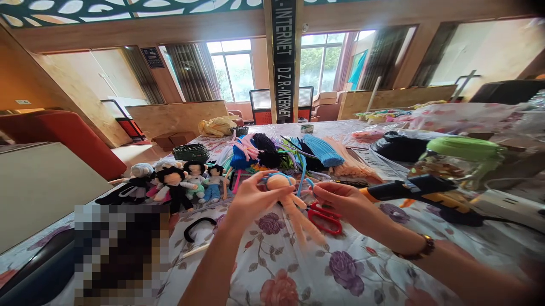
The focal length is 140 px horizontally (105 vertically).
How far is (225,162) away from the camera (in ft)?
1.589

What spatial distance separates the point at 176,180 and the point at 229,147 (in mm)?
331

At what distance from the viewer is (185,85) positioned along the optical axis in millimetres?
2278

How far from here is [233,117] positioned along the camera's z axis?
0.984 metres

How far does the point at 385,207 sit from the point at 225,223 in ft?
1.087

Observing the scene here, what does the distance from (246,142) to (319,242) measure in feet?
1.331

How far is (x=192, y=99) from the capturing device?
2491 mm

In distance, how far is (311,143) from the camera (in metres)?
0.544

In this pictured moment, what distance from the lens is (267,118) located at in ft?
9.438

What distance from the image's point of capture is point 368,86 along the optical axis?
2.162 m

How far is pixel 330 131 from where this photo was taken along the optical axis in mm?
899

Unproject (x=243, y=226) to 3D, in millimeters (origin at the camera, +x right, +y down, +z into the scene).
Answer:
(-31, 125, 178)

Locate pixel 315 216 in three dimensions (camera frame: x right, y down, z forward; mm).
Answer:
(100, 166, 276)

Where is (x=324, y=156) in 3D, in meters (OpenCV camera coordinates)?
(0.174, 0.004, 0.412)

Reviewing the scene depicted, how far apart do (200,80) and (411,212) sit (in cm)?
307.7

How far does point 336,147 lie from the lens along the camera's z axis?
0.512 m
